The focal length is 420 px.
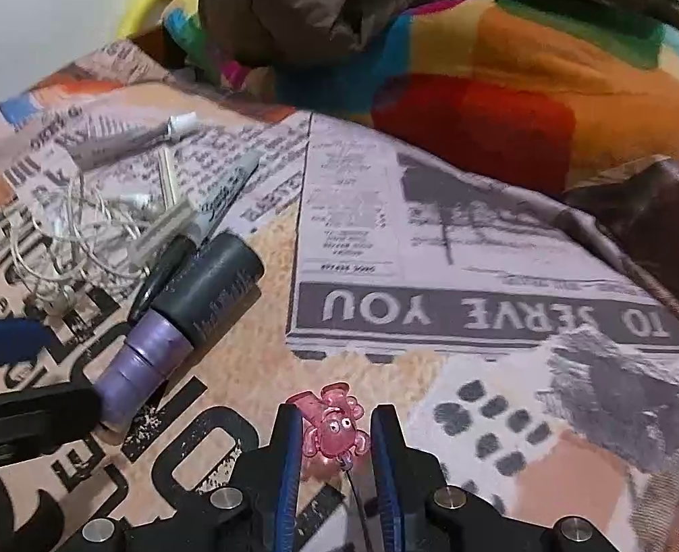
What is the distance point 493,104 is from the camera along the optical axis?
0.284 metres

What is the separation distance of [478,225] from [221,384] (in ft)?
0.480

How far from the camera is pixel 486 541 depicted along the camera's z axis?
0.059 m

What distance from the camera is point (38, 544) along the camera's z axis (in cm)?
10.1

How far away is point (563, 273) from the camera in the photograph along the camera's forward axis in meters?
0.185

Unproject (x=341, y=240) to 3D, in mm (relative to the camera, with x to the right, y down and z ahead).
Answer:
(1, -17, 199)

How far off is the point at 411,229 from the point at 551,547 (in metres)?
0.163

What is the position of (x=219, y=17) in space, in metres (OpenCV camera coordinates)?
(-0.104, -0.235, 0.312)

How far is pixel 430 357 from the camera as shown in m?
0.156

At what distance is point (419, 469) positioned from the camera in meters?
0.085

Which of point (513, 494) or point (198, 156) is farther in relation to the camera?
point (198, 156)

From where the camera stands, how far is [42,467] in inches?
4.82

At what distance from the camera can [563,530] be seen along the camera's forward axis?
0.059 metres

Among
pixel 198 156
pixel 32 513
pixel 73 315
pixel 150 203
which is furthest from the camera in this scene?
pixel 198 156

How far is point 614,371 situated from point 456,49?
26.5 cm

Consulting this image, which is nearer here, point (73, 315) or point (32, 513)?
point (32, 513)

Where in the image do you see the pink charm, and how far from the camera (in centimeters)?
[333, 430], 13.1 centimeters

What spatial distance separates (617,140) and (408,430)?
0.244 metres
